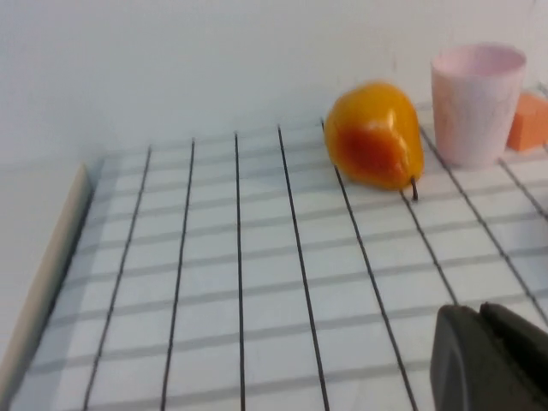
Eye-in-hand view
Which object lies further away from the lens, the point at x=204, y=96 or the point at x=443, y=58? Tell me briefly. The point at x=204, y=96, by depth.
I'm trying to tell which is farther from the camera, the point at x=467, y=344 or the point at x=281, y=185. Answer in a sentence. The point at x=281, y=185 is further.
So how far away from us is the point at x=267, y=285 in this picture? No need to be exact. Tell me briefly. Looks like 16 inches.
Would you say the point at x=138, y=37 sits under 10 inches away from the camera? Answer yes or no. no
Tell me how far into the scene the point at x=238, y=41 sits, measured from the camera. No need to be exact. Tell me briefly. 22 inches or so.
